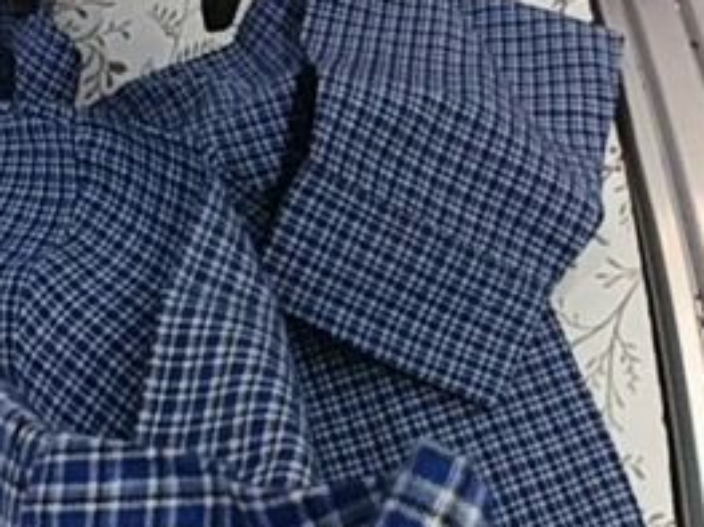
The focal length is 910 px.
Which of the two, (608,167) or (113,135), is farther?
(608,167)

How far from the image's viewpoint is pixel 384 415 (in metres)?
0.334

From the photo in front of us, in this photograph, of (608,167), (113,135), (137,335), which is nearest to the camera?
(137,335)

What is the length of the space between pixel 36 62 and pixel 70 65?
0.050 ft

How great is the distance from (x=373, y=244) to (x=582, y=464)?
0.109 metres

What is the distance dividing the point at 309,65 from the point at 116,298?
0.129m

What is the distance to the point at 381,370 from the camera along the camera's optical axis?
343 mm

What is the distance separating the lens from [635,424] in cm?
32.7

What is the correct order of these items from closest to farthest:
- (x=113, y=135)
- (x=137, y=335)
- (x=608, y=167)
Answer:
(x=137, y=335) → (x=113, y=135) → (x=608, y=167)

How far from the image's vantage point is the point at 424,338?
332 mm

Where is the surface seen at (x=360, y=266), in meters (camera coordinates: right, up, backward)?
(0.003, -0.001, -0.325)

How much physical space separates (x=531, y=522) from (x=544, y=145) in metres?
0.141

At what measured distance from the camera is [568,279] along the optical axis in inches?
14.19

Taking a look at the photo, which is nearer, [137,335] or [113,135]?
[137,335]

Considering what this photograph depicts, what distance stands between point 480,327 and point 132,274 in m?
0.128

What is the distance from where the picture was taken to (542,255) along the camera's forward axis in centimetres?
34.2

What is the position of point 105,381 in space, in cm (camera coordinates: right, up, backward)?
(-8.0, -3.8, -28.8)

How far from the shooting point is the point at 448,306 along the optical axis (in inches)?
13.11

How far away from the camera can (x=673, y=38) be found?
0.422 metres

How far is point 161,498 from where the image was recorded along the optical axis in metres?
0.134

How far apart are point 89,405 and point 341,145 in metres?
0.124

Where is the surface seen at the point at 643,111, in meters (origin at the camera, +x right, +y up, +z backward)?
(0.134, 0.070, -0.401)
